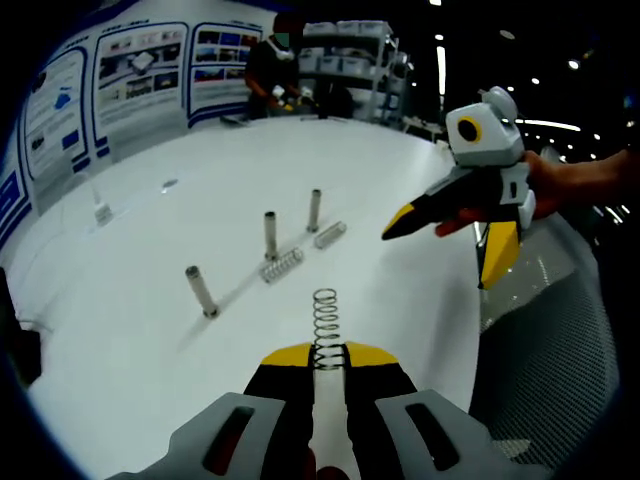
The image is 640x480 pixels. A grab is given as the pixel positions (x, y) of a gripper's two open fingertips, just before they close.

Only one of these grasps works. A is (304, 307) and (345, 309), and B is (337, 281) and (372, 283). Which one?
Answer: A

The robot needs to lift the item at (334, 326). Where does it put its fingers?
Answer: [[301, 311], [348, 313]]

